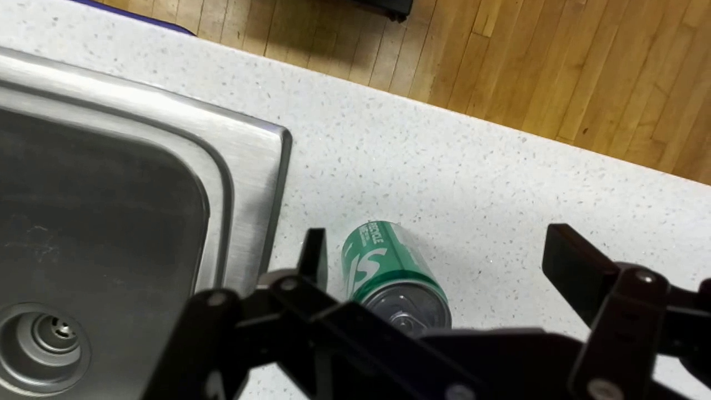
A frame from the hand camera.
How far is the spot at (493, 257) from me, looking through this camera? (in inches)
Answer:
13.6
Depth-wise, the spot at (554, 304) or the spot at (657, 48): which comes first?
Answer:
spot at (554, 304)
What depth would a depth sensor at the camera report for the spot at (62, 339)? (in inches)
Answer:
13.7
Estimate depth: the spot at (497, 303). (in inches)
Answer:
14.1
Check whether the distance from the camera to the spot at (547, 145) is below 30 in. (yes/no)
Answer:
yes
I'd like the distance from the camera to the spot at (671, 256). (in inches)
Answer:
14.0
